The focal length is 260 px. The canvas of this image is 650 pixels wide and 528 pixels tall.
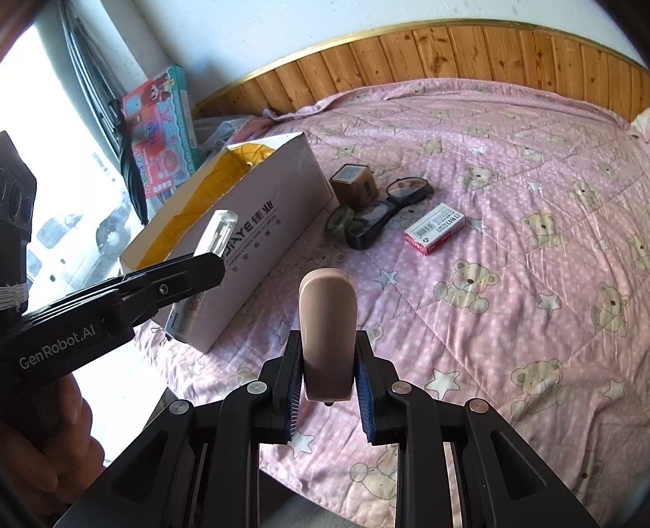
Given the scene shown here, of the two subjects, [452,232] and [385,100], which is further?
[385,100]

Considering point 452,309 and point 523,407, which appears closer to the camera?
point 523,407

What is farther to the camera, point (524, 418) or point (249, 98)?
point (249, 98)

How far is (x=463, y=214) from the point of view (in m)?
0.29

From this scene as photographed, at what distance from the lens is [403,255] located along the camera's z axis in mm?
285

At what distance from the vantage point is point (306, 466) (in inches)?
6.80

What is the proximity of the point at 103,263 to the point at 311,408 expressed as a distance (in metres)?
4.67

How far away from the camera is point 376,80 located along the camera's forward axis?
1.945 ft

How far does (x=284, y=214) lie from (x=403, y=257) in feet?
0.54

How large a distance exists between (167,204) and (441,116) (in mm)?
601

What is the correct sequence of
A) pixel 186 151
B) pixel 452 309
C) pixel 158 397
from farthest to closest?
pixel 186 151 > pixel 158 397 > pixel 452 309

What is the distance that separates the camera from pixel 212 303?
292 mm

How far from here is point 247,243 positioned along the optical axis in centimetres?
31.3

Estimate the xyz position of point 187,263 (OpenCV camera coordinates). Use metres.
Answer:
(-0.069, -0.001, 0.118)

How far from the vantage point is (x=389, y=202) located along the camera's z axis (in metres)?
0.32

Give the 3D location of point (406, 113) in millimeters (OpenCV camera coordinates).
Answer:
(197, -365, 528)

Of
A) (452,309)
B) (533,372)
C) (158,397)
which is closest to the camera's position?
(533,372)

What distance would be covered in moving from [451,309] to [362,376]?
17.2 cm

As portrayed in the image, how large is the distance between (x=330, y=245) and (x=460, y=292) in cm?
17.5

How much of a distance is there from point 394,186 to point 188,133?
804mm

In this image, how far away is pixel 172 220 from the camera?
0.42 meters

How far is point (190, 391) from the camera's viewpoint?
10.39 inches

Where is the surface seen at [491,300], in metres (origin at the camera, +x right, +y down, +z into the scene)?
(0.159, 0.033, 0.209)
